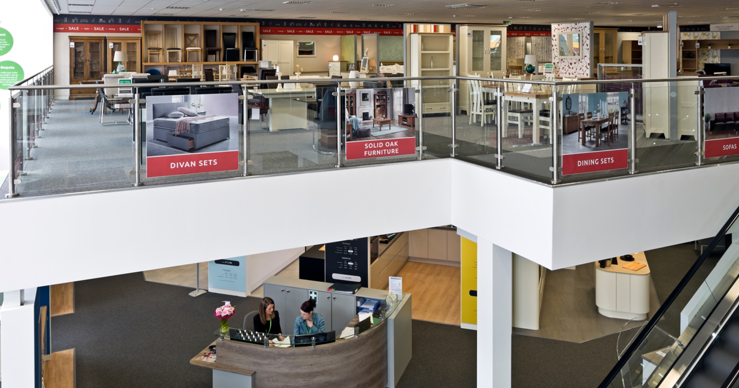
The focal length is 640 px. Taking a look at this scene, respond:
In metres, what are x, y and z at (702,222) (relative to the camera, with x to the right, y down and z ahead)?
(3.41, 0.29, 6.55)

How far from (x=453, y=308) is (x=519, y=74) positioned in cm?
920

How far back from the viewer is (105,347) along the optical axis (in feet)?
32.0

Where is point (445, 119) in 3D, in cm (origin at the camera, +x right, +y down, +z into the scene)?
(81, -79, 680)

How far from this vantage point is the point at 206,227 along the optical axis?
5758mm

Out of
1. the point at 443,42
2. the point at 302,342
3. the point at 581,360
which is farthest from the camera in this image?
the point at 443,42

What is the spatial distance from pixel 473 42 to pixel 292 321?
23.9ft

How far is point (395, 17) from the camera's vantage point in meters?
17.6

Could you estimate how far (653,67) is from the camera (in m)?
9.65

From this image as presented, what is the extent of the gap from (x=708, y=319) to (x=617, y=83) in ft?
7.51

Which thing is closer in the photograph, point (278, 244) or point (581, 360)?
point (278, 244)

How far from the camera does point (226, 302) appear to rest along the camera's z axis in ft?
26.0

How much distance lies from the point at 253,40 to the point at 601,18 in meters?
9.86

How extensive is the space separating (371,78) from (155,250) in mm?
2581

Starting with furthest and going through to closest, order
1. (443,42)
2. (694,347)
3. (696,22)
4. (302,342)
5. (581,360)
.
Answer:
(696,22)
(443,42)
(581,360)
(302,342)
(694,347)

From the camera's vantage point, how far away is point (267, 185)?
595 centimetres

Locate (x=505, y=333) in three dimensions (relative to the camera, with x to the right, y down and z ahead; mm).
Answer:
(1440, 1485, 6833)

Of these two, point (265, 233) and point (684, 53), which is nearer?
point (265, 233)

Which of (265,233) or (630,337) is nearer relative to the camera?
(265,233)

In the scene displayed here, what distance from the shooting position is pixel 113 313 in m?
11.2

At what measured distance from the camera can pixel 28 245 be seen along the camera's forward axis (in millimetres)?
5174

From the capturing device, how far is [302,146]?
20.1 feet

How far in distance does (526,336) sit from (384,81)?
17.5 feet
